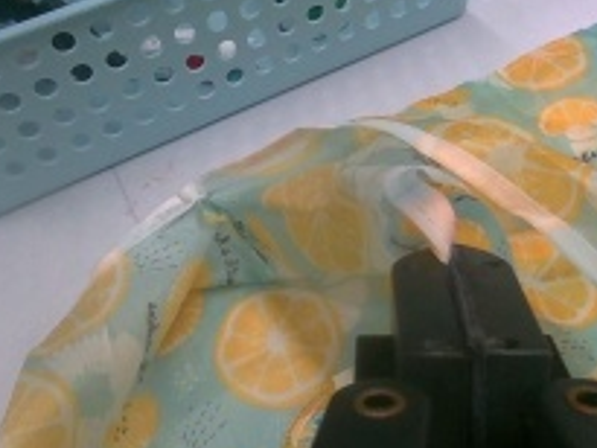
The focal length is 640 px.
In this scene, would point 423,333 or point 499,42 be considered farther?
point 499,42

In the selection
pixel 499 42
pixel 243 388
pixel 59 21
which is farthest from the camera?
pixel 499 42

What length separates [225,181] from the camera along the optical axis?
0.231 metres

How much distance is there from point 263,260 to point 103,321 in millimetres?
61

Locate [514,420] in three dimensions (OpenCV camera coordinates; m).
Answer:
(0.028, 0.026, 0.078)

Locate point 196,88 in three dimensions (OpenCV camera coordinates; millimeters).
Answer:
(-45, -61, 301)

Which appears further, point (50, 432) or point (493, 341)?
point (50, 432)

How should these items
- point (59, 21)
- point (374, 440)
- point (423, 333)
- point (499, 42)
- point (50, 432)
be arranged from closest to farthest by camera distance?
1. point (374, 440)
2. point (423, 333)
3. point (50, 432)
4. point (59, 21)
5. point (499, 42)

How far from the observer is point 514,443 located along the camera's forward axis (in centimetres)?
7.8

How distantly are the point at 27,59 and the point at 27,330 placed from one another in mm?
105

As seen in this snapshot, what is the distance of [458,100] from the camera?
0.295m

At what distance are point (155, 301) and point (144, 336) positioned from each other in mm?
12

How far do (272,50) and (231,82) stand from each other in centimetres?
2.4

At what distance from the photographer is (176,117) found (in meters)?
0.308

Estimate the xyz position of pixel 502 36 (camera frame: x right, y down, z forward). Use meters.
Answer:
(0.108, -0.099, 0.328)

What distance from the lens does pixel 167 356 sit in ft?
0.801

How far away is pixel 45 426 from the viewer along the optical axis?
200 millimetres

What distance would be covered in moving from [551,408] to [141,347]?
0.575 ft

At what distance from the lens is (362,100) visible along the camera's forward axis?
0.316 m

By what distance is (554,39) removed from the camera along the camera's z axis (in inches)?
12.64

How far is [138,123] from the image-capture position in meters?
0.303

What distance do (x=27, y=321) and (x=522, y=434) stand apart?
9.31 inches

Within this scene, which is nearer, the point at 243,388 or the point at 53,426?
the point at 53,426
